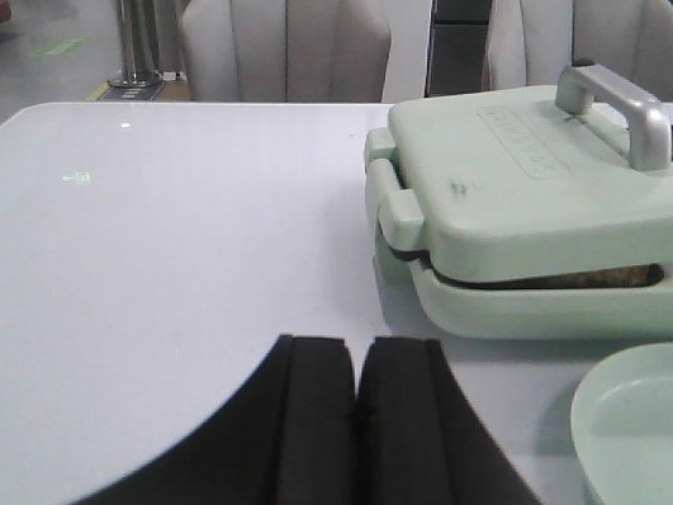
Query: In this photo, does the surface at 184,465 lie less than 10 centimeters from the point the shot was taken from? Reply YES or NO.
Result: YES.
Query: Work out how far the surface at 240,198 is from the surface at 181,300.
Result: About 18.0 centimeters.
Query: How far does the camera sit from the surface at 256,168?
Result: Looks like 67.8 centimeters.
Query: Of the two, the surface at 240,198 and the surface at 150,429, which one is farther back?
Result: Farther: the surface at 240,198
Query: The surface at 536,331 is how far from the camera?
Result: Maybe 37.2 centimeters.
